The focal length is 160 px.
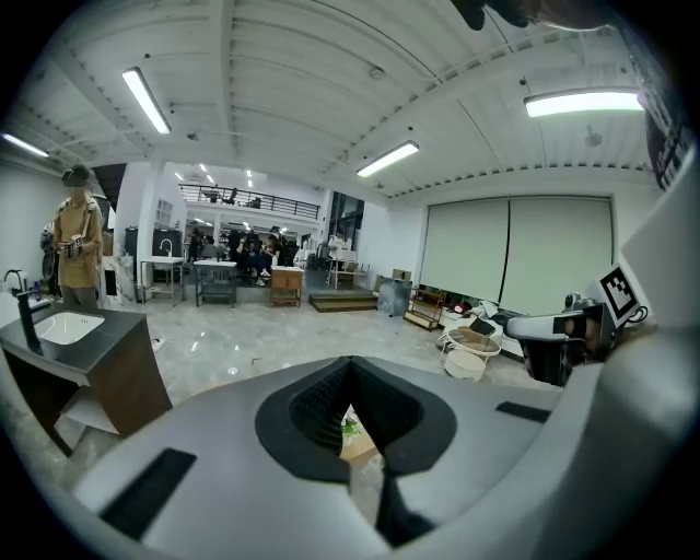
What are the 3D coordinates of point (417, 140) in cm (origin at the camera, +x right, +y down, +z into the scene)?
(97.2, -191.9, 181.6)

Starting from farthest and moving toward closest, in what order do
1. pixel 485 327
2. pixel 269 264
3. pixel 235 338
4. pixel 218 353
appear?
pixel 269 264
pixel 485 327
pixel 235 338
pixel 218 353

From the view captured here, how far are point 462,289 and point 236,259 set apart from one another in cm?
459.5

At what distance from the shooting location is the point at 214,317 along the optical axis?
2.09 metres

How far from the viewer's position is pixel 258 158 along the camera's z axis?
2.57 metres

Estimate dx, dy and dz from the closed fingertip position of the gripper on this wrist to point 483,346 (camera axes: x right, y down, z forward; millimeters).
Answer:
(1739, 830, 1565)

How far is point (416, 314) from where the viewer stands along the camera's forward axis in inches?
127.42

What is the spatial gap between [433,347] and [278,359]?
212.6cm

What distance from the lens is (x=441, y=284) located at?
127.97 inches

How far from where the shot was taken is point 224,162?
236.0 cm

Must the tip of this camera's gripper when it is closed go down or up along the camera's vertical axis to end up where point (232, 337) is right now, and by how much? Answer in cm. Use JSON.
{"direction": "down", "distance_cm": 69.0}

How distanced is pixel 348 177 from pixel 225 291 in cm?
347.2

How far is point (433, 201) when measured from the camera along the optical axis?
3.19 m

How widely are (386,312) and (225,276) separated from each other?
11.211 feet

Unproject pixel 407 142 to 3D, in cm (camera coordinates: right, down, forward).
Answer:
(70.7, -160.0, 157.4)

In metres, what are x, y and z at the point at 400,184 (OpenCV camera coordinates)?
(1.189, -2.092, 3.321)

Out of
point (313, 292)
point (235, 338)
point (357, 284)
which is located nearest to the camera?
point (235, 338)

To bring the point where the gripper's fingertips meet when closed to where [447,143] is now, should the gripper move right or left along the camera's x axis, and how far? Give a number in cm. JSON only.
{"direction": "right", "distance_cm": 138.3}

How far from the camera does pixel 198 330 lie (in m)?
1.64

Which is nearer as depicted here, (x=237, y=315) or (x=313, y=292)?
(x=237, y=315)

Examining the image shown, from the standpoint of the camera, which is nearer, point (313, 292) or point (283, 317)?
point (283, 317)

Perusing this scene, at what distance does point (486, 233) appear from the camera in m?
2.44

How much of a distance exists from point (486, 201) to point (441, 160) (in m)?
1.20

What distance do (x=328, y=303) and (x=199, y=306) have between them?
2487 mm

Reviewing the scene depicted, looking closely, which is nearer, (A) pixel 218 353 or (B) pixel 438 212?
(A) pixel 218 353

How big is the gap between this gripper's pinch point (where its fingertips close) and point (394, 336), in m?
2.64

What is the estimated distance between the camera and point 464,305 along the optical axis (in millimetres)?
2744
